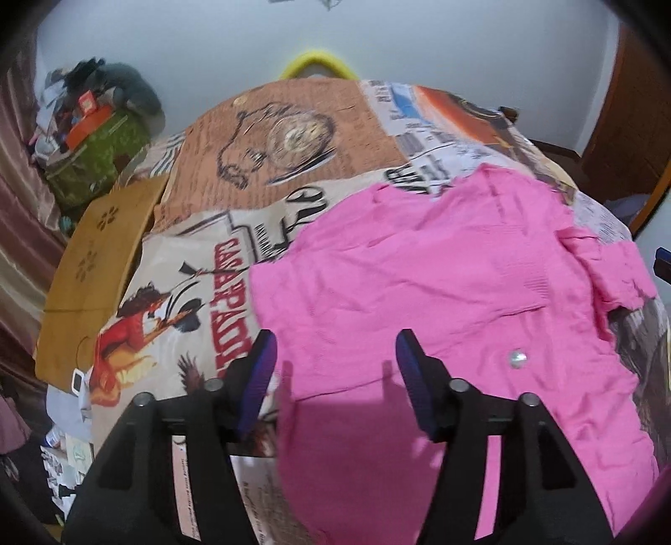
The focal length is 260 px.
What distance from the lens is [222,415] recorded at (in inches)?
2.49

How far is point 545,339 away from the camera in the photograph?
0.499 ft

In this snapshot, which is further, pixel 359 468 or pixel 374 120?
pixel 374 120

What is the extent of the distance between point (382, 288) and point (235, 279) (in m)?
0.17

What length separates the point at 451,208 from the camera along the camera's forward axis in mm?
230

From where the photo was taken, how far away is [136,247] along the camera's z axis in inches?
14.57

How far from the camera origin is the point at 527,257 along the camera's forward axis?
0.564 feet

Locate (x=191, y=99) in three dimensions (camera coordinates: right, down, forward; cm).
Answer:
(-76.9, -91.3, 98.5)

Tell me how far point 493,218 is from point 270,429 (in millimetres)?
273

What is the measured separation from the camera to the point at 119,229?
39.6 centimetres

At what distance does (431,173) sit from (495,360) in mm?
244

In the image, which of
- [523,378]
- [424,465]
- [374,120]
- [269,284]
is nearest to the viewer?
[424,465]

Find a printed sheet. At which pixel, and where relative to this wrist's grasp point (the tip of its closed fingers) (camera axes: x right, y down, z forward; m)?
[269,138], offset (-0.123, -0.282, 0.292)

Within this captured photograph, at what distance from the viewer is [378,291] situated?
0.611ft

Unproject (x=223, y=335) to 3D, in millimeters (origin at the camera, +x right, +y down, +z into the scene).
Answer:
(-94, 54, 197)

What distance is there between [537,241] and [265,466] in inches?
12.07

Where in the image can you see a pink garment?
(419, 285)

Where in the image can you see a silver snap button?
(516,358)

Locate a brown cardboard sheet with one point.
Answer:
[97,268]

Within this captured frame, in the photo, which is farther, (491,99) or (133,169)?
(491,99)

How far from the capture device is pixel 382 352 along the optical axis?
165 millimetres
